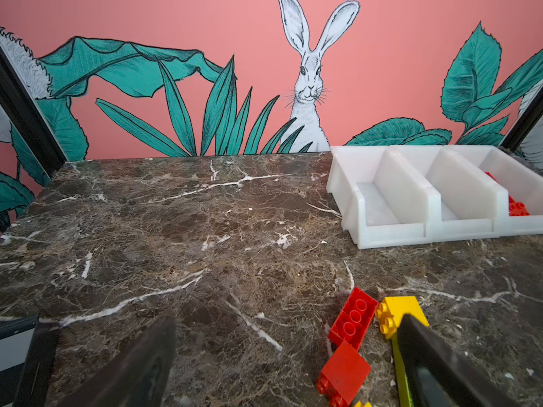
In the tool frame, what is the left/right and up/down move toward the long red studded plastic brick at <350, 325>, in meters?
Move the gripper 0.071 meters to the right and 0.140 meters down.
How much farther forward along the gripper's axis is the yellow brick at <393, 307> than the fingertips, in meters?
Approximately 0.116 meters.
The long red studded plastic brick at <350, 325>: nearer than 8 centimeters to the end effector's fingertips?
no
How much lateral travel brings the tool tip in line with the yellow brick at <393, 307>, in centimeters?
About 12.4 centimeters to the right.
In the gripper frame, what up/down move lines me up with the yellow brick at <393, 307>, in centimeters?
The up/down move of the end effector in its own frame that lines it up with the yellow brick at <393, 307> is 13.4 centimeters down.
